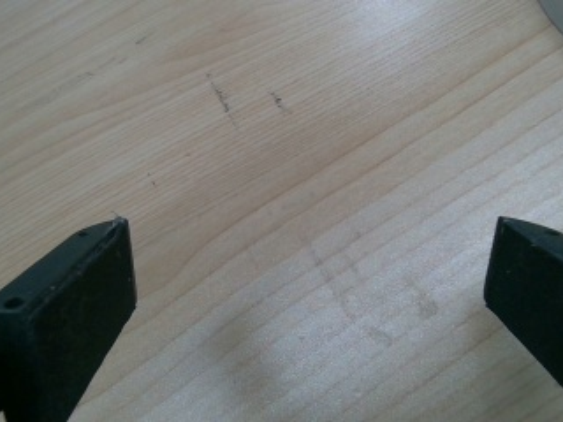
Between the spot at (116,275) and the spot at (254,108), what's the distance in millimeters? roughly 107mm
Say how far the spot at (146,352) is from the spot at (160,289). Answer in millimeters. Around 22mm.
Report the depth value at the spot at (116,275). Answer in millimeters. Somewhere near 85mm.
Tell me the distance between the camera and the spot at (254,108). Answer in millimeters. About 170mm from the camera.
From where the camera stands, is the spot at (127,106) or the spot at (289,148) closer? Should be the spot at (289,148).
